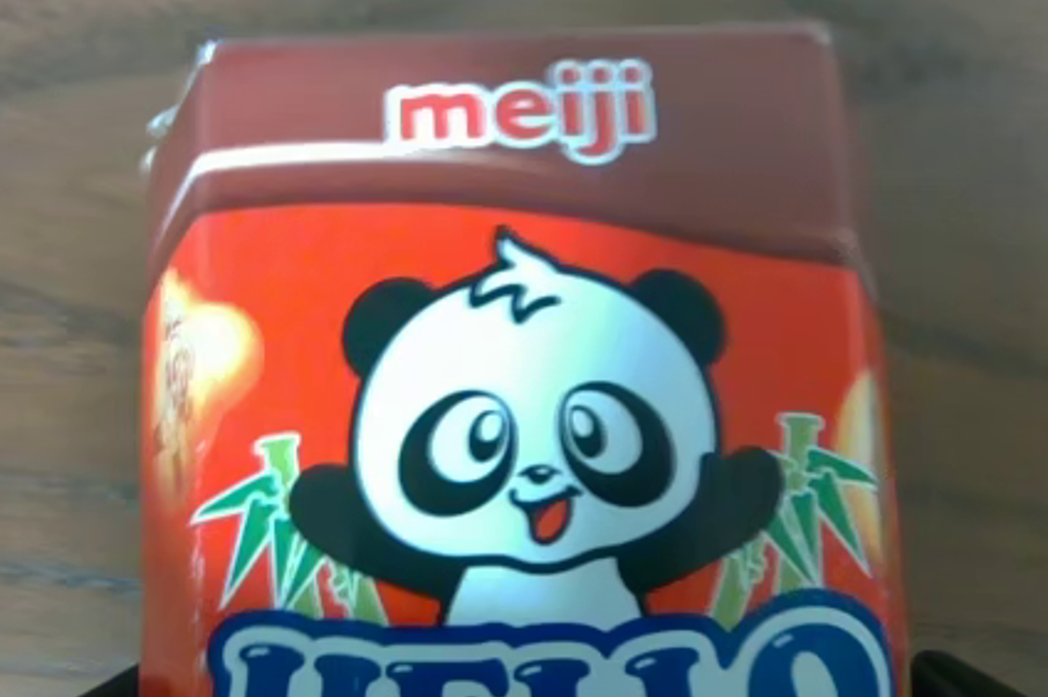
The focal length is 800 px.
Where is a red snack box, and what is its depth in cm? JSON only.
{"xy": [522, 656], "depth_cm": 6.3}
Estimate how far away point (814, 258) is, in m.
0.069
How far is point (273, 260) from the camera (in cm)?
6.8
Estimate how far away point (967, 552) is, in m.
0.111
